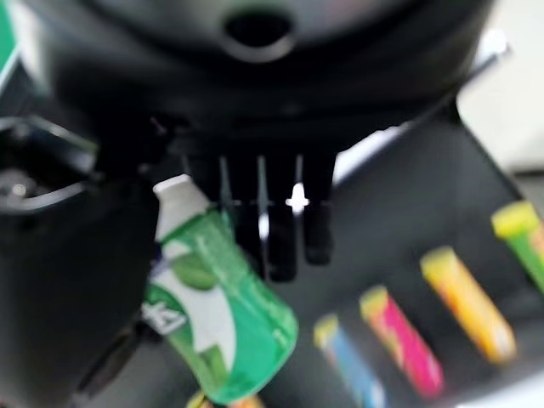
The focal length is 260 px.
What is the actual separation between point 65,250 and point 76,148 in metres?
0.026

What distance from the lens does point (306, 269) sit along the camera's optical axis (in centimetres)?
71.7

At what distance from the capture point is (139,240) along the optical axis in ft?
0.259

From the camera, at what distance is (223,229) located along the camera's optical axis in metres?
0.099

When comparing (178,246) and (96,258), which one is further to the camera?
(178,246)

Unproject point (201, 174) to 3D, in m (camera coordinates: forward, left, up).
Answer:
(0.107, 0.029, 0.016)

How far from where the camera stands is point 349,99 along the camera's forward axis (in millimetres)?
54

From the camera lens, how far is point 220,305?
0.329 ft

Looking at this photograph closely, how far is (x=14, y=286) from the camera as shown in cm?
5.5

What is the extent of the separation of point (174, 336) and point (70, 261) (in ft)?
0.189

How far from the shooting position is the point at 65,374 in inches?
2.67

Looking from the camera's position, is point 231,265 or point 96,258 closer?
point 96,258

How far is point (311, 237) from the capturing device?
0.124 metres

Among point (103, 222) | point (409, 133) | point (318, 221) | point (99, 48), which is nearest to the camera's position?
point (99, 48)

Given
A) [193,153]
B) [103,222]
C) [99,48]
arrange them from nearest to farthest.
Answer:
[99,48] < [103,222] < [193,153]

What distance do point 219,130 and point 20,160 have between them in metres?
0.050

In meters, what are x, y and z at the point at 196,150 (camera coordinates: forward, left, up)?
(0.084, 0.024, 0.020)

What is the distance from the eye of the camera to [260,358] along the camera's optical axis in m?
0.108

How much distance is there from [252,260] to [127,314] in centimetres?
5.4

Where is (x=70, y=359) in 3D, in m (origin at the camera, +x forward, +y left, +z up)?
(0.068, 0.054, -0.040)

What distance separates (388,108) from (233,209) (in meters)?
0.077

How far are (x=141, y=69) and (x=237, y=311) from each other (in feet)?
0.282

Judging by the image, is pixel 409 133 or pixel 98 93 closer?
pixel 98 93
